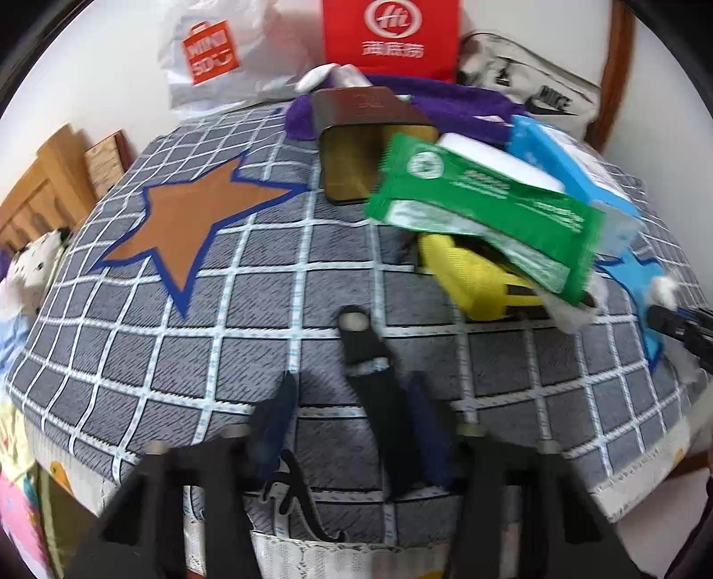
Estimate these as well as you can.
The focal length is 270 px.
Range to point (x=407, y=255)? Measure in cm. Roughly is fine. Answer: 16cm
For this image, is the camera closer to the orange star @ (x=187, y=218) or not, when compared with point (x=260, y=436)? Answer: no
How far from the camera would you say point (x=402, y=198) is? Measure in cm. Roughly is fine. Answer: 13cm
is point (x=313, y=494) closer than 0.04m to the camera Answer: no
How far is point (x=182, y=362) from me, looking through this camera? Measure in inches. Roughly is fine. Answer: 5in
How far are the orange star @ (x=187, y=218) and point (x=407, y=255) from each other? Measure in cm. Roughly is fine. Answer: 17cm
